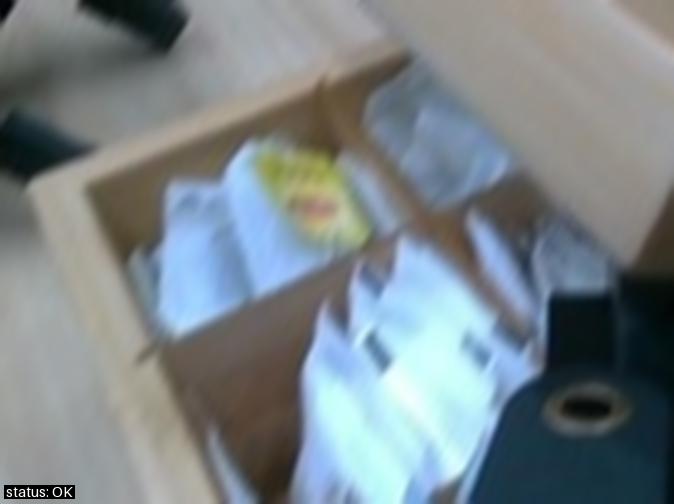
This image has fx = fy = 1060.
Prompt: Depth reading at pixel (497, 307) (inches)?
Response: 9.0

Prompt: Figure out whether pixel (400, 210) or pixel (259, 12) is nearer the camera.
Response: pixel (400, 210)

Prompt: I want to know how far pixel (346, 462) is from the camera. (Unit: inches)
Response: 8.9

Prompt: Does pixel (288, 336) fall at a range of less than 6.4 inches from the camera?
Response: No

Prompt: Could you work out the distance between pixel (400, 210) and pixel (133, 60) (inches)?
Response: 9.1

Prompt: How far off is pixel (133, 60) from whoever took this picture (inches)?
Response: 18.6

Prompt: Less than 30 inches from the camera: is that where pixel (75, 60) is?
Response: Yes

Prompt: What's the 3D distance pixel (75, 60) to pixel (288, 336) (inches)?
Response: 10.5

